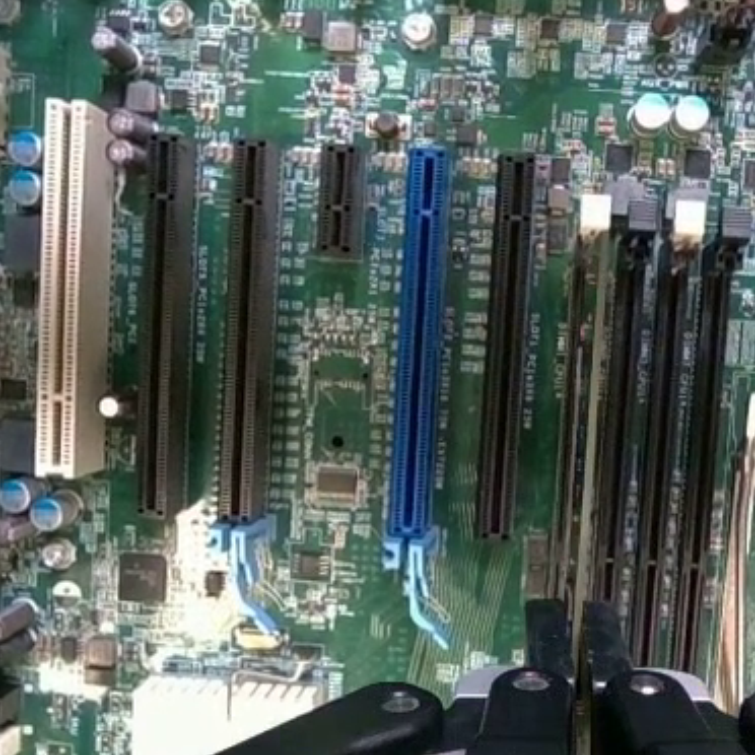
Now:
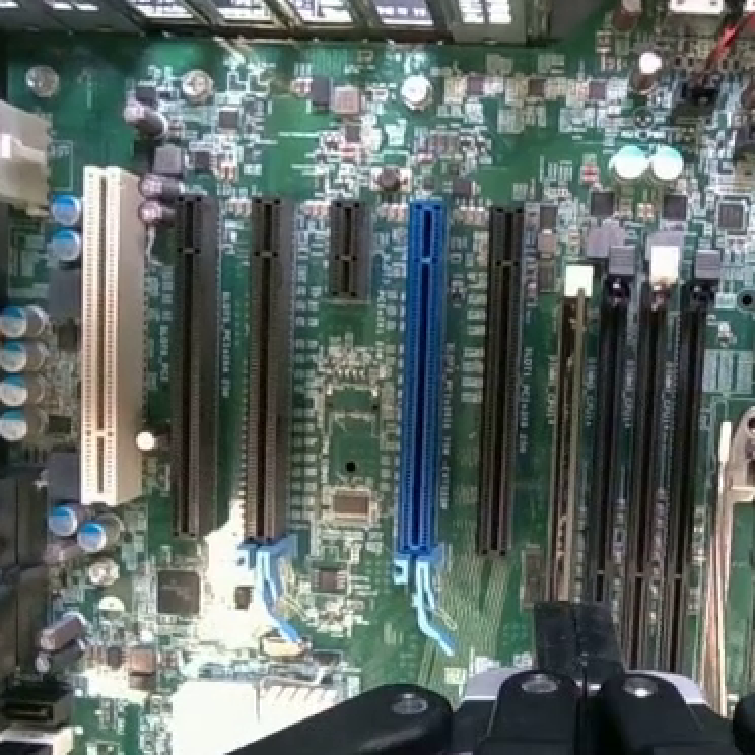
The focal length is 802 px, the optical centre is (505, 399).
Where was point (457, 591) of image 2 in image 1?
[452, 580]
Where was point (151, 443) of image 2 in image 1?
[114, 410]
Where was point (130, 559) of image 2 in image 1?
[90, 540]
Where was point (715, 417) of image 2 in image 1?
[736, 393]
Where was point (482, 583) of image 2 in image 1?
[479, 571]
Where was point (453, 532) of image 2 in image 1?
[449, 515]
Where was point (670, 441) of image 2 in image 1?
[688, 418]
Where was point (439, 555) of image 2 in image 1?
[432, 539]
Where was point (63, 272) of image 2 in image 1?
[21, 219]
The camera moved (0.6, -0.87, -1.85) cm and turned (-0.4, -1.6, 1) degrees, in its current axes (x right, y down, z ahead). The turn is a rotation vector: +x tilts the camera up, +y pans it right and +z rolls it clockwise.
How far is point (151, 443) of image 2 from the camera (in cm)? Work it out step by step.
Match in image 1: (114, 410)
Lens distortion: small
Corrected for the turn = (114, 410) rotated by (0.4, 1.6, -1) degrees = (142, 411)
Disparity in y = 411 - 443 = -32 px
Pixels from centre = 411 - 399 = 12 px
Depth = (focal length × move down - pixels from centre × move ahead) / disparity = (802 × (-0.87) - 12 × (-1.85)) / (-32) = (-697.74 - (-22.2)) / (-32) = -675.54 / (-32) = 21.1 cm
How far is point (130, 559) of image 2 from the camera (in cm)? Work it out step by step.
Match in image 1: (90, 540)
Lens distortion: small
Corrected for the turn = (90, 540) rotated by (0.4, 1.6, -1) degrees = (121, 539)
Disparity in y = 539 - 559 = -20 px
Pixels from centre = 539 - 399 = 140 px
Depth = (focal length × move down - pixels from centre × move ahead) / disparity = (802 × (-0.87) - 140 × (-1.85)) / (-20) = (-697.74 - (-259)) / (-20) = -438.74 / (-20) = 21.9 cm
